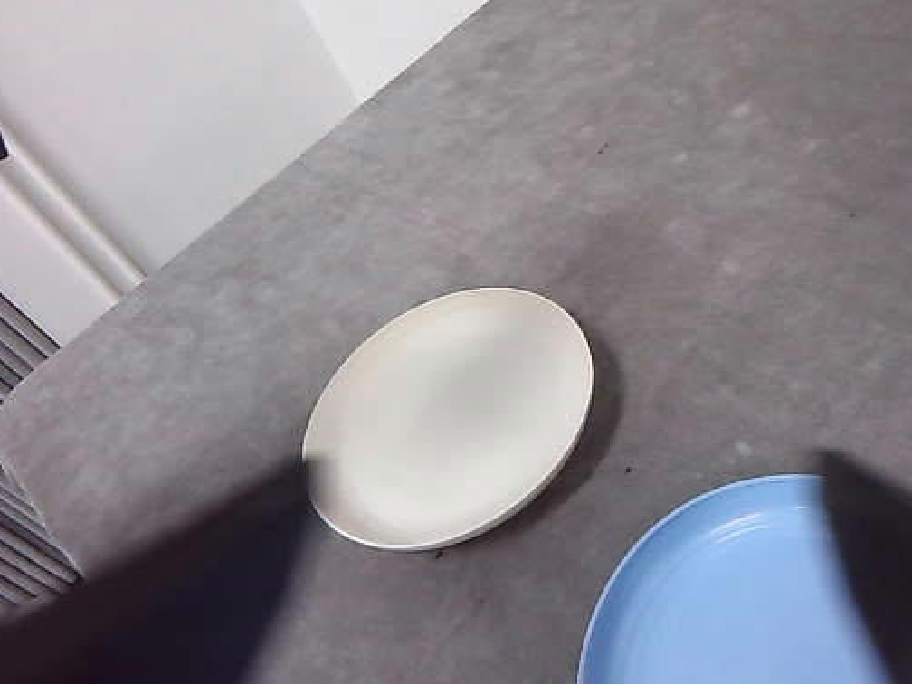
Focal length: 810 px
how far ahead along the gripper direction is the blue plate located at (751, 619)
202 mm along the approach axis.
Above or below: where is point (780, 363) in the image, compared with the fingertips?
Point (780, 363) appears above the fingertips in the image.
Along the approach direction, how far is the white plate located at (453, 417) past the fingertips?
About 374 mm.
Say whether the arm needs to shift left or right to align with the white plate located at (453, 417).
From what I can see, left.
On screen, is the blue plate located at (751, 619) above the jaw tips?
No.
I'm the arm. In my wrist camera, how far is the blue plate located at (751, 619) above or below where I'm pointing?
Estimate: 220 mm down.
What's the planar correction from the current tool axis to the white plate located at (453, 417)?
Shift 76 mm left and 211 mm down.
